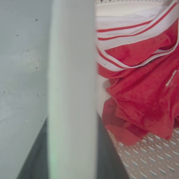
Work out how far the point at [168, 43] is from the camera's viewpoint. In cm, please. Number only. 20
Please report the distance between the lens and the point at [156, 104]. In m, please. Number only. 0.18
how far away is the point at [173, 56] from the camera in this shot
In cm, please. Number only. 20
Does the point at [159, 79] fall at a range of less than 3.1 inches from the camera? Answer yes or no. no
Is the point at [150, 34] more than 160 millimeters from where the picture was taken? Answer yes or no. yes
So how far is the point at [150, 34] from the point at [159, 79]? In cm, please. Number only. 7
